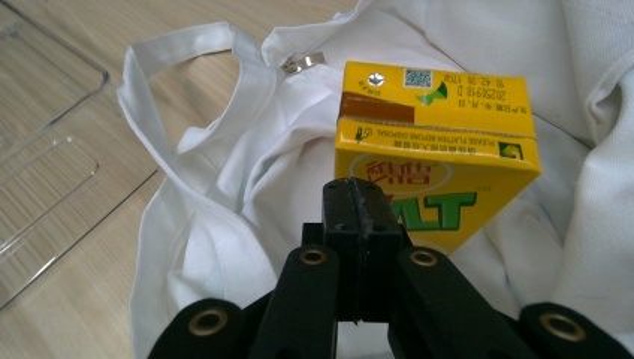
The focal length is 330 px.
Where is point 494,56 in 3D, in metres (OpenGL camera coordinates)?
(0.106, 0.074, -0.193)

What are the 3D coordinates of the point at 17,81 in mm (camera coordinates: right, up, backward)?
(-265, 86, -286)

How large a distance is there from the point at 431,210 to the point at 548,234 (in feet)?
0.298

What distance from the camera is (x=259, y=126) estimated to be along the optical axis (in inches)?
7.97

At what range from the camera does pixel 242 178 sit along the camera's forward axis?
0.191 m

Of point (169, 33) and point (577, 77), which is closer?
point (577, 77)

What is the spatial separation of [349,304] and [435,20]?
0.676 feet

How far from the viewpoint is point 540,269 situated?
6.51 inches

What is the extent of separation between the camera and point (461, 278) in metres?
0.063

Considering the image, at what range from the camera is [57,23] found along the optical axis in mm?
326

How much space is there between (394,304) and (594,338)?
0.112 feet

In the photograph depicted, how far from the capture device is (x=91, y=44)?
0.305 m

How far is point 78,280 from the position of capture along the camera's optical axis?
196mm

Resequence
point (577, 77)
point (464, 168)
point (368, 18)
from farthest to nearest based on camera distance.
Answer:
point (368, 18), point (577, 77), point (464, 168)

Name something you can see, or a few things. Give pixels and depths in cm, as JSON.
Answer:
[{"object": "white bag", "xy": [247, 195], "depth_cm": 18.5}, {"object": "carton", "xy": [434, 150], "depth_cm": 10.1}]

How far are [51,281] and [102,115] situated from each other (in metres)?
0.130

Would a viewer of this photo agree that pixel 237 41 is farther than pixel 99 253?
Yes

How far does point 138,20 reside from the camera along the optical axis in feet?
1.047
